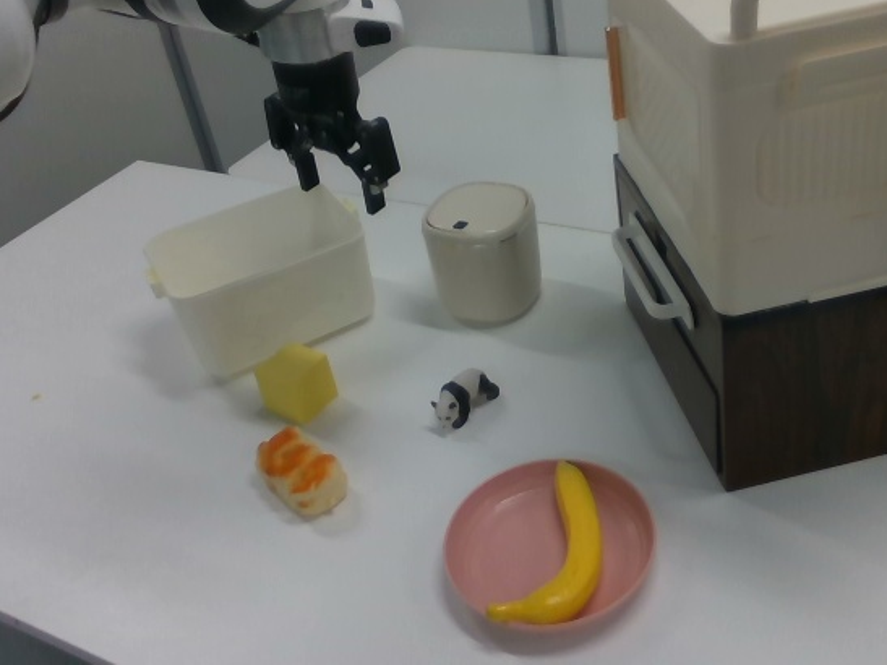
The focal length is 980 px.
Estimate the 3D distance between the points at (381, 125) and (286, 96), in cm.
9.1
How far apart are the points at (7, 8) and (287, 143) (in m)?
0.41
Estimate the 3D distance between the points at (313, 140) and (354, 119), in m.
0.06
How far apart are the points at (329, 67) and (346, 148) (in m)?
0.09
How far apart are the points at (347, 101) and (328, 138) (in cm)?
4.3
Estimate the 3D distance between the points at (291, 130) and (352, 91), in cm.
12.0
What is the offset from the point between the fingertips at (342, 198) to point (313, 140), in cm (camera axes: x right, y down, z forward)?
-2.1, -5.4, -4.5
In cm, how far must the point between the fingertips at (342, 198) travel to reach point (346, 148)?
7.6
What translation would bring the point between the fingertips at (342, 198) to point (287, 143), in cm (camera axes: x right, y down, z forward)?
-5.5, -5.6, -0.6
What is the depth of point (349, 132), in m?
0.93
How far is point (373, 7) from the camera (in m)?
0.89
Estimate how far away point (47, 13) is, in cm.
75.0
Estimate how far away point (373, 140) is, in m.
0.92
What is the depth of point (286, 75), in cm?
89.4
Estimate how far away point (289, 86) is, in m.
0.90
